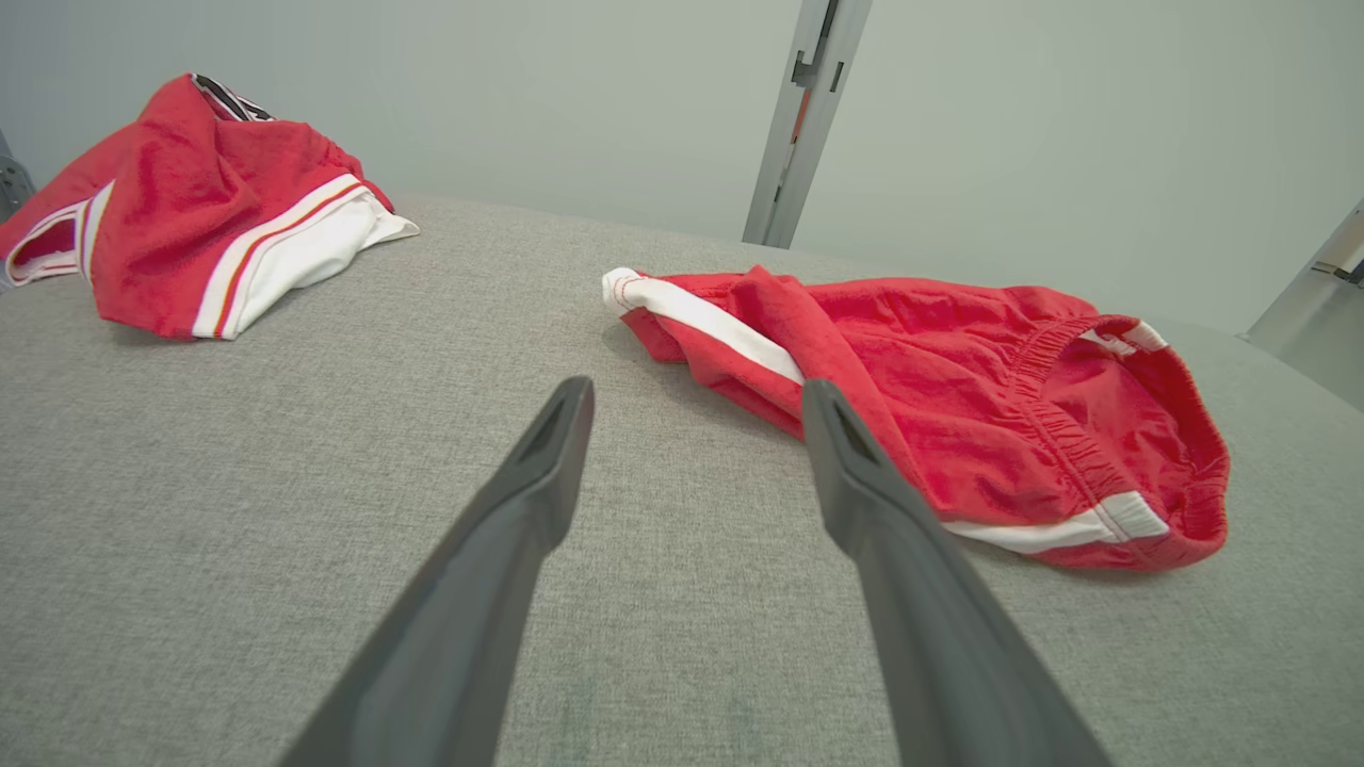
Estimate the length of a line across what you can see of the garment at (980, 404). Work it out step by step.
Actual span ≈ 32.1 cm
Opposite edges: (603, 280), (1227, 485)
Span in pixels = √((1227 - 603)² + (485 - 280)²) = 657 px
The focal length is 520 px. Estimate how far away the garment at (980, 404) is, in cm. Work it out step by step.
Distance = focal length · actual span / span in pixels = 520 · 32.1 / 657 = 25.4 cm
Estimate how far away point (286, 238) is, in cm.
28.3
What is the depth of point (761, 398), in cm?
25.2
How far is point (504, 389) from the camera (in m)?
0.241
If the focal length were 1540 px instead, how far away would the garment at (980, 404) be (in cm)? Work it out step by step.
Distance = focal length · actual span / span in pixels = 1540 · 32.1 / 657 = 75.2 cm
